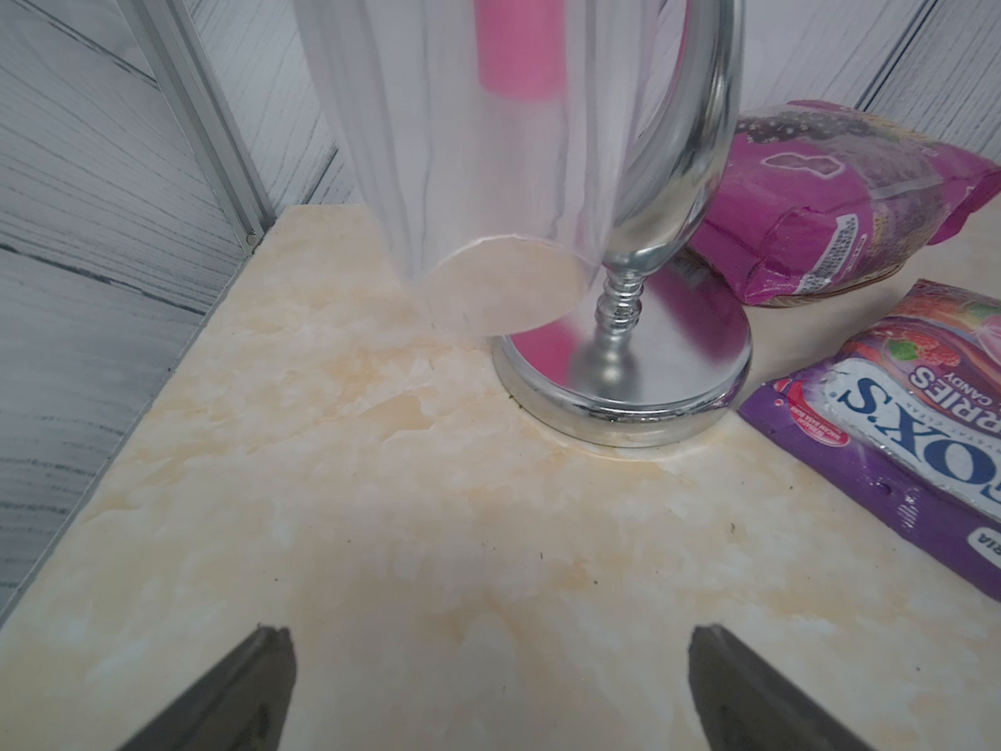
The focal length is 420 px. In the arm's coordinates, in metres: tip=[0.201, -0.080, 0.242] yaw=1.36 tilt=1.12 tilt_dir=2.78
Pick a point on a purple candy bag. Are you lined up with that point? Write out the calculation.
Purple candy bag: at (934, 443)
Spot straight below the gripper: (397, 666)
Gap right in the picture ≈ 0.207 m
Gap up in the picture ≈ 0.075 m
Picture right, in the arm's axes = (cos(yaw), sin(yaw)) = (cos(1.36), sin(1.36)) = (0.209, 0.978)
Picture up, in the arm's axes = (-sin(yaw), cos(yaw)) = (-0.978, 0.209)
Move = gap right × picture right + gap up × picture up = 0.207 × (0.209, 0.978) + 0.075 × (-0.978, 0.209) = (-0.030, 0.218) m
Goal = tip + move = (0.201, -0.080) + (-0.030, 0.218) = (0.171, 0.138) m
Length of the move = √((-0.030)² + 0.218²) = 0.220 m
Lined up (within 0.02 m)? 0.220 ≥ 0.02, so no
